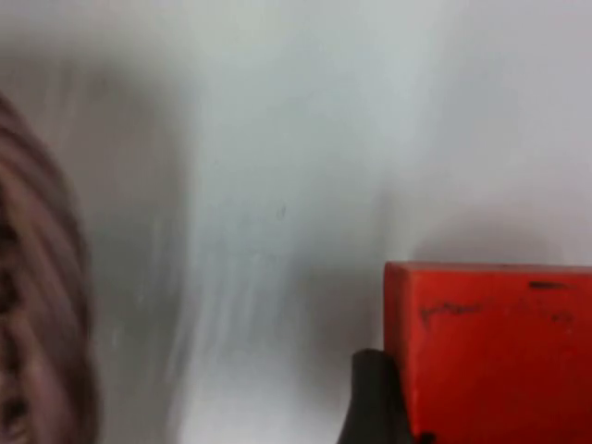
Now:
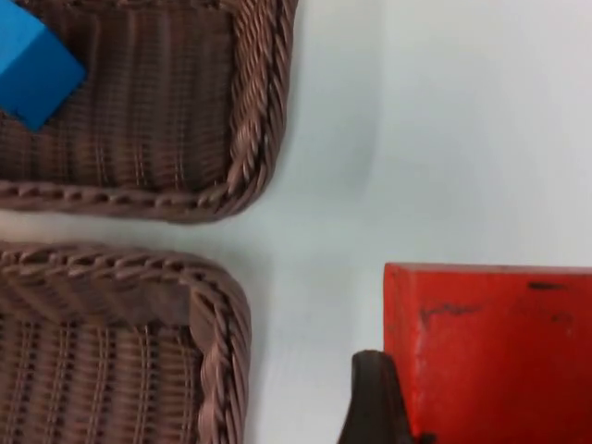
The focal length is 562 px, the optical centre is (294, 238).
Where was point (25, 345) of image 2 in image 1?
out of view
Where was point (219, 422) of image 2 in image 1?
out of view
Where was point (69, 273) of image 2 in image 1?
out of view
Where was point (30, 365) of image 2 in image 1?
out of view
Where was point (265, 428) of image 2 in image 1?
out of view
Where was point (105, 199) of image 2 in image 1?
out of view
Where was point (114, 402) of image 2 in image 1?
out of view
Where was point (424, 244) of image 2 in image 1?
[534, 53]
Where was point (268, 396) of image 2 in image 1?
[195, 386]
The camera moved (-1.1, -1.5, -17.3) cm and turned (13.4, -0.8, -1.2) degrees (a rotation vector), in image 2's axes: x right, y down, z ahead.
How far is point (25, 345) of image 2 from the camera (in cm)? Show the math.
Match in image 1: out of view, so can't triangulate
Depth by eye ≈ 31.4 cm
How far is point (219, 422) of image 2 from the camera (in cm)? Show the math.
Match in image 1: out of view, so can't triangulate
Depth by eye ≈ 24.6 cm
